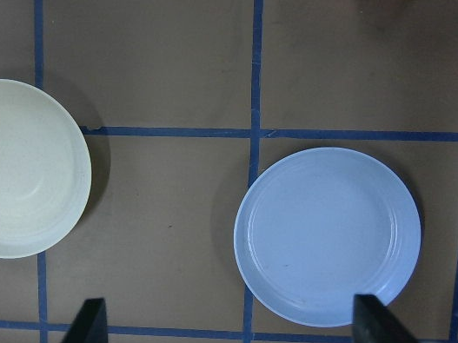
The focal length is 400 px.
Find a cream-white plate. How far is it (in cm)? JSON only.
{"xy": [3, 168], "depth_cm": 47.0}
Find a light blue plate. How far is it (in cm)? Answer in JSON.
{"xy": [328, 236], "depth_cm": 45.9}
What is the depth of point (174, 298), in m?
0.480
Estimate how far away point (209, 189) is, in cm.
46.5
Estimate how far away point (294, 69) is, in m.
0.446
